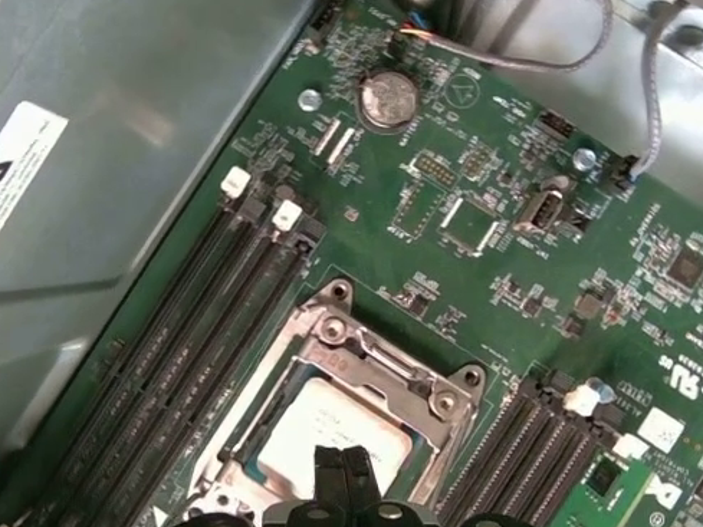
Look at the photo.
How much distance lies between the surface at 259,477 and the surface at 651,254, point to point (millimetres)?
The distance is about 159 millimetres.
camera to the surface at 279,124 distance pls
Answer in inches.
8.0 inches or so.
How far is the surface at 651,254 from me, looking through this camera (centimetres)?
That's 21.1 centimetres.
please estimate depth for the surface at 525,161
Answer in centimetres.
20.8 centimetres, roughly.
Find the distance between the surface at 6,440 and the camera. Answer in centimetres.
The camera is 19.1 centimetres from the surface at 6,440.
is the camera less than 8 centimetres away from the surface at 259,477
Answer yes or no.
no
